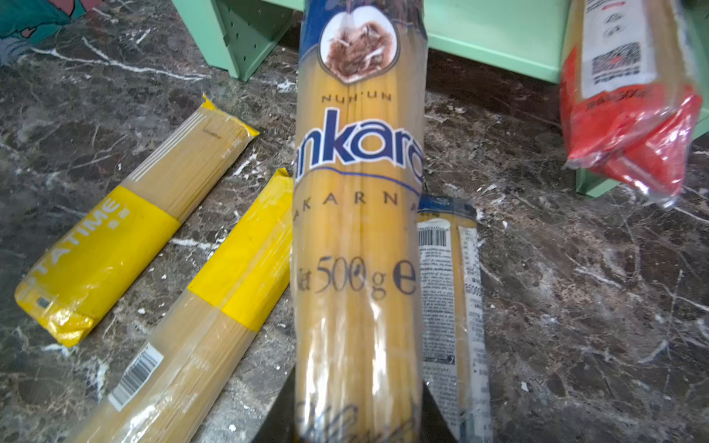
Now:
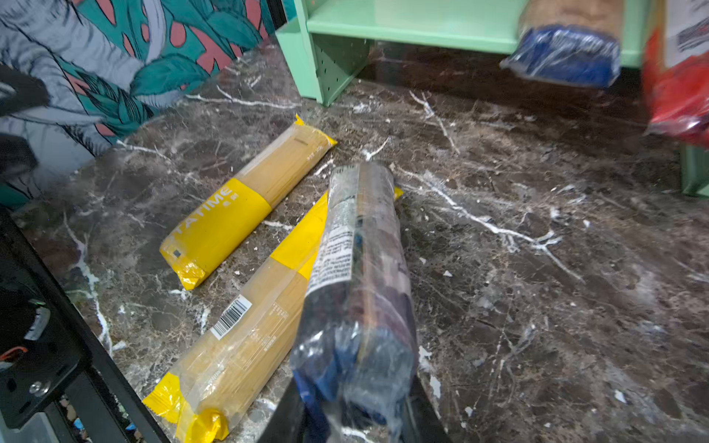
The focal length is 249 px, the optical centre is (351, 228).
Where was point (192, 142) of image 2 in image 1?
[53, 125]
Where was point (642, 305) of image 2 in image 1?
[543, 301]
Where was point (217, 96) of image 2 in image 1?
[85, 54]
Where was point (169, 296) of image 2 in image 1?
[43, 355]
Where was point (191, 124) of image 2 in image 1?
[48, 97]
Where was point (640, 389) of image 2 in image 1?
[538, 377]
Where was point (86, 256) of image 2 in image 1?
out of view
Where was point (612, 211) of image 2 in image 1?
[525, 211]
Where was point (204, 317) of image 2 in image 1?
[100, 376]
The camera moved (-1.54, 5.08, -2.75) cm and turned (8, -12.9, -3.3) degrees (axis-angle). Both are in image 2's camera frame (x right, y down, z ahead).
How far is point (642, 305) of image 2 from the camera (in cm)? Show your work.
In image 1: (543, 301)
Lens distortion: small
Without the rotation = (543, 301) rotated by (-8, 12.9, 3.3) degrees = (665, 382)
Disparity in y = 382 − 305 = 77 px
Pixels from centre = 382 − 228 = 154 px
Depth = (focal length × move down − pixels from centre × move ahead) / disparity = (249 × 5.08 − 154 × (-2.75)) / 77 = (1264.92 − (-423.5)) / 77 = 1688.42 / 77 = 21.9 cm
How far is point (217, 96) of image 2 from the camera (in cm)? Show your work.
In image 1: (85, 54)
Lens distortion: small, but non-square pixels can throw off triangulation
Depth by eye ≈ 53.2 cm
